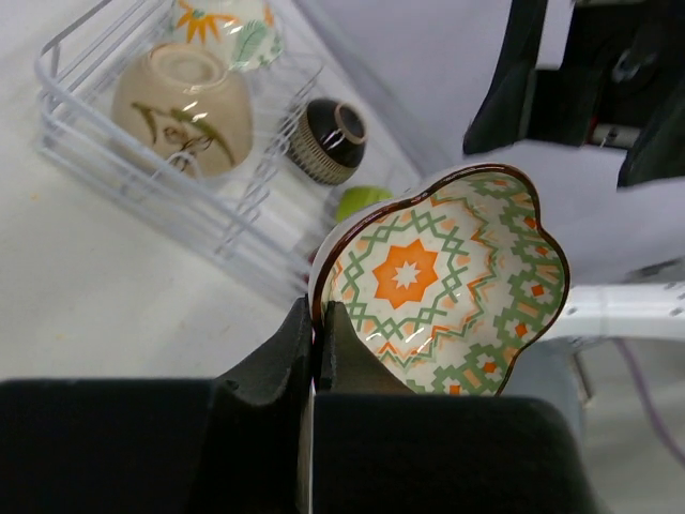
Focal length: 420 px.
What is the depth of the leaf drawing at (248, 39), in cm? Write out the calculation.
Physical size ≈ 4.8 cm
Edge pixels: (234, 61), (261, 21)
Size in the image = √((261 − 234)² + (61 − 21)²) = 48 px
Distance from the camera = focal length × physical size / size in the image = 420 × 4.8 / 48 = 42.0 cm
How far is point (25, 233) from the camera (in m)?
0.305
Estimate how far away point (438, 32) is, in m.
0.635
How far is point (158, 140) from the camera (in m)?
0.310
